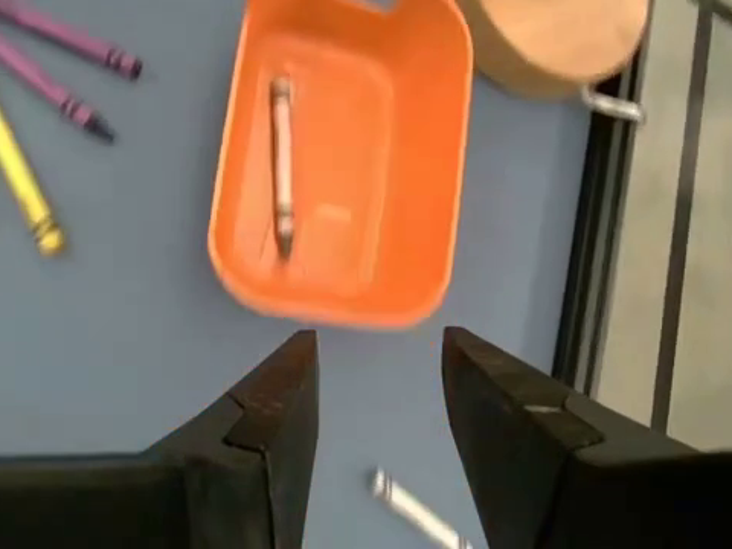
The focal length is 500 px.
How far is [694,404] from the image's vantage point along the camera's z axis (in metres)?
1.615

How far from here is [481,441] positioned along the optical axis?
86 mm

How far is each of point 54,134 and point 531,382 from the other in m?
0.224

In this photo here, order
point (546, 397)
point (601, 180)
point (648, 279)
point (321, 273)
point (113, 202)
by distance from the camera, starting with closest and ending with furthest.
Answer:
point (546, 397)
point (113, 202)
point (321, 273)
point (601, 180)
point (648, 279)

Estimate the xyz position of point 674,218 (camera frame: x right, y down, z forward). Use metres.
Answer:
(0.966, -0.175, 1.625)

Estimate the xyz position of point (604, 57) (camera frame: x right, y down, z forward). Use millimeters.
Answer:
(141, -129, 304)

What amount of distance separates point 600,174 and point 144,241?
10.95 inches

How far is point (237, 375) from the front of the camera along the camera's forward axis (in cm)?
23.9

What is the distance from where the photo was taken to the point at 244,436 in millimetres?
60

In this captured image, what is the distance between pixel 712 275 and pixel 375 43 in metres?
1.815

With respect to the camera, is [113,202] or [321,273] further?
[321,273]

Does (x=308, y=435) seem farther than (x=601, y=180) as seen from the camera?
No

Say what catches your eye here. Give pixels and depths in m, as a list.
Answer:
- orange tray (417, 138): 0.257 m

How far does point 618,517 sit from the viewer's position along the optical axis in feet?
0.175

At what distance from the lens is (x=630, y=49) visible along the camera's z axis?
313 mm

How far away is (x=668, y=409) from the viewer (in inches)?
61.60

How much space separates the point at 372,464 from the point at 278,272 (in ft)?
0.376

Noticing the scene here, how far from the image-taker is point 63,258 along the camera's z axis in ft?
0.687
